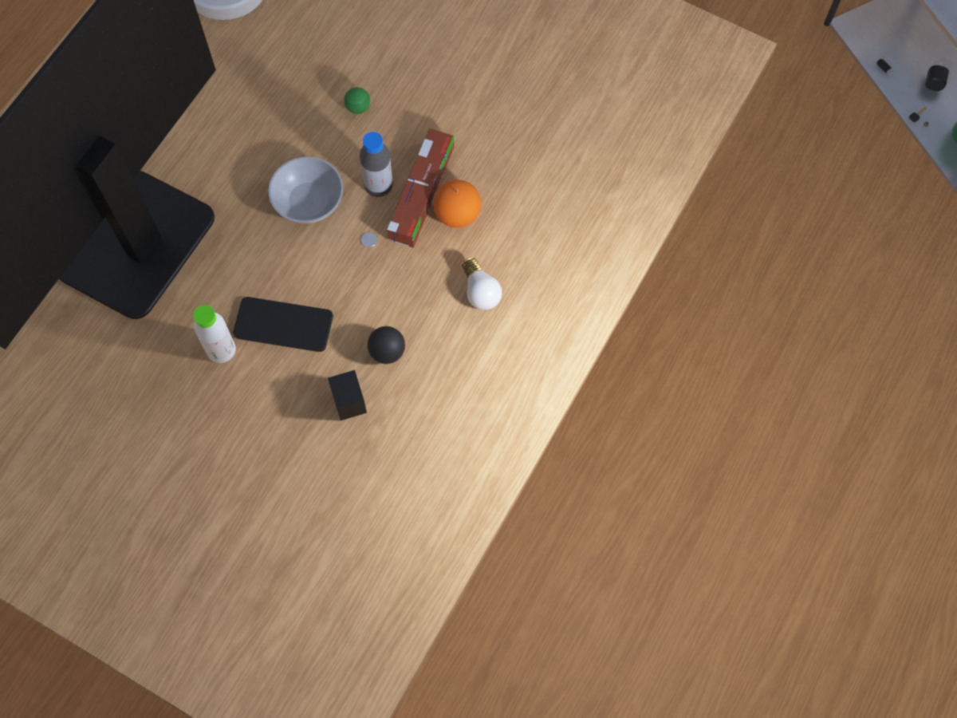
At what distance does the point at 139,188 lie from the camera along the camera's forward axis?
194.2 centimetres

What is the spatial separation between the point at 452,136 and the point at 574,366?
0.421 m

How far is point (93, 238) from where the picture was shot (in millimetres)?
1909

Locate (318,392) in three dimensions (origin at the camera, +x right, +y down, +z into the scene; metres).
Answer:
(-0.238, 0.050, 1.829)

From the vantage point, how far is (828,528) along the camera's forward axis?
2.381 meters

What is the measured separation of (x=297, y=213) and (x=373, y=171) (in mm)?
149

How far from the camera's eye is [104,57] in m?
1.589

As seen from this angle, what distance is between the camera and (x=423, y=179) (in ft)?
6.306

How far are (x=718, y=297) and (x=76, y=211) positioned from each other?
136.4cm

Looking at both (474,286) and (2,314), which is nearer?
(2,314)

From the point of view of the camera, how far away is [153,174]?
1.963m

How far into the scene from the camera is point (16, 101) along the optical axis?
1471 mm

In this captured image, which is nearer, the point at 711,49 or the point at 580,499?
the point at 711,49

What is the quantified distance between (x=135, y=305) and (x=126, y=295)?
0.024 m

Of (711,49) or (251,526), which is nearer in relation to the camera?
(251,526)

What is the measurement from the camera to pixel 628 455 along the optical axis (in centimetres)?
243.2

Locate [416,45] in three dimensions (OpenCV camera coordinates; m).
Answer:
(-0.104, -0.526, 2.060)
